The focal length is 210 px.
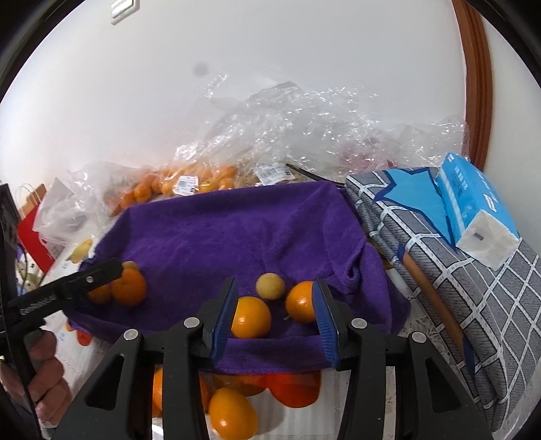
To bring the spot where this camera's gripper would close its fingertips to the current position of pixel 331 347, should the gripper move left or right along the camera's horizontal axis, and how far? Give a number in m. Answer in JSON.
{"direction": "right", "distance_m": 0.021}

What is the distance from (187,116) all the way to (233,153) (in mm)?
152

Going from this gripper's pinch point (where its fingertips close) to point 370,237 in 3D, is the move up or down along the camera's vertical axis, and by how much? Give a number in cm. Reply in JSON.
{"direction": "up", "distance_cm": 2.8}

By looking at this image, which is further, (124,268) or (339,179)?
(339,179)

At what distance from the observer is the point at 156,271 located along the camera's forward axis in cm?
21.5

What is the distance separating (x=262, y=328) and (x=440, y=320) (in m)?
0.149

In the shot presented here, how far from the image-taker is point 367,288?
0.492ft

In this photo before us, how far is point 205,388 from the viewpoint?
4.09 inches

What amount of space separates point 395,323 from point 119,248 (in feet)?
1.149

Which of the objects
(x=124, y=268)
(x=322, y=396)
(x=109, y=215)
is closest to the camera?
(x=322, y=396)

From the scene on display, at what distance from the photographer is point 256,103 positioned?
33.7cm

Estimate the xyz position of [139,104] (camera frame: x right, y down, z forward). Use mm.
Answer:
(-312, -291, 338)

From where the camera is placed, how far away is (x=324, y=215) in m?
0.241

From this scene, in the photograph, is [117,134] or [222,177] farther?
[117,134]

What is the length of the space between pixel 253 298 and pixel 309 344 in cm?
5.6

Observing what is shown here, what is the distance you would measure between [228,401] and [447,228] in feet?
0.879

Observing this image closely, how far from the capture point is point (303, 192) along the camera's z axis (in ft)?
0.876

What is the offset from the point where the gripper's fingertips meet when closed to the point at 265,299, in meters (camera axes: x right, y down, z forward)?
(-0.009, 0.024, 0.045)

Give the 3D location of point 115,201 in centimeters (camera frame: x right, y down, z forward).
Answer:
(-30.7, -5.6, 31.2)

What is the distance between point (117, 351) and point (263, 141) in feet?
1.149

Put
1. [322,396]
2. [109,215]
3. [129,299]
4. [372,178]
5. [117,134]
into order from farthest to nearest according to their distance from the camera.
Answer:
[117,134] > [109,215] > [372,178] > [129,299] > [322,396]

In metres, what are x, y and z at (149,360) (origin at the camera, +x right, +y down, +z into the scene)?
(-0.050, 0.052, 0.060)

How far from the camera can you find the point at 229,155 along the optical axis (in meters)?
0.347

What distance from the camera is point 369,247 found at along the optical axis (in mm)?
167

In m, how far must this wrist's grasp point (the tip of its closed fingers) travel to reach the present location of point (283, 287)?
0.040

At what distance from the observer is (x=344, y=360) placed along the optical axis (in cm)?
6.2

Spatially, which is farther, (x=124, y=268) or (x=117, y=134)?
(x=117, y=134)
